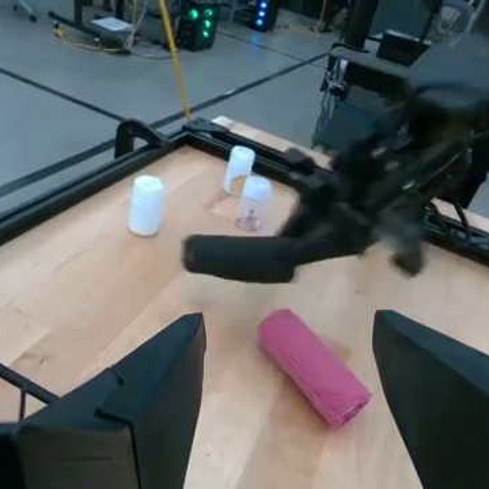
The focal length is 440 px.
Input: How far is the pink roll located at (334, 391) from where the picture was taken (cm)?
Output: 33.8 cm
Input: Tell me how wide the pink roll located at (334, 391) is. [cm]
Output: 3.9 cm
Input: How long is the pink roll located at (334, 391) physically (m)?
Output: 0.107 m
